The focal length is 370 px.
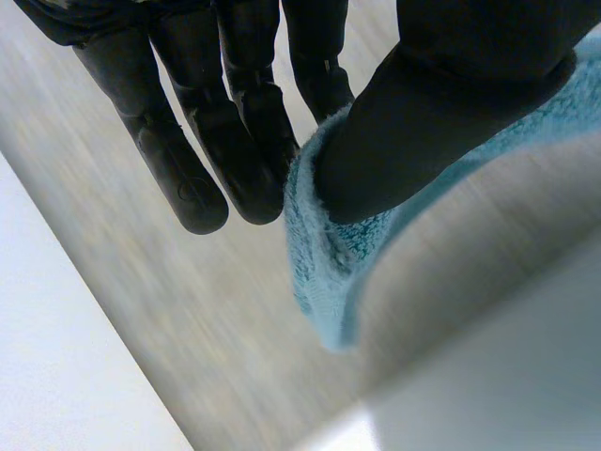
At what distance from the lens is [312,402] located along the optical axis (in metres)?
0.545

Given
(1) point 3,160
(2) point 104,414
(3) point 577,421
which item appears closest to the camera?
(3) point 577,421

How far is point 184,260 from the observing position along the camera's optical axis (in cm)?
55.3

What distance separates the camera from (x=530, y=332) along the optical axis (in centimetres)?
46.0

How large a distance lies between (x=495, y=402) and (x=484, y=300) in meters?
0.192

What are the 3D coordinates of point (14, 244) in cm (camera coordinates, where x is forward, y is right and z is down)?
(48.4, -38.0, 2.1)

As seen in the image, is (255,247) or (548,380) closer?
(548,380)

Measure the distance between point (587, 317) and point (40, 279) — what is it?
681 mm

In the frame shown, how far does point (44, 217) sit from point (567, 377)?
698 millimetres

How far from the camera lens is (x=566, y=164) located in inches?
22.34

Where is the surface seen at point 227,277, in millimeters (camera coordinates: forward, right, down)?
(553, -110, 73)

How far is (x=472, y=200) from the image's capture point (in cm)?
56.2

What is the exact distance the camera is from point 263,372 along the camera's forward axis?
54.7 cm

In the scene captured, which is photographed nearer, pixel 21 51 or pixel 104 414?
pixel 104 414

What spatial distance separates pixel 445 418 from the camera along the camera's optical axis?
0.417m

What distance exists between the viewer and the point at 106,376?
0.482m

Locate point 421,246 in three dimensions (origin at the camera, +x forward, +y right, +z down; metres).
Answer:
(0.558, 0.181, 0.027)

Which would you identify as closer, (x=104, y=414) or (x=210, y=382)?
(x=104, y=414)

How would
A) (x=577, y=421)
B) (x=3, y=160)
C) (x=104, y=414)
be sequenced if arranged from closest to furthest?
1. (x=577, y=421)
2. (x=104, y=414)
3. (x=3, y=160)

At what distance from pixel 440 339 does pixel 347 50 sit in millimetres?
466

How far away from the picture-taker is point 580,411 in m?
0.322

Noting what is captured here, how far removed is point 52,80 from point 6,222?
0.760ft

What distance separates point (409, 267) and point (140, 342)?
0.419 meters
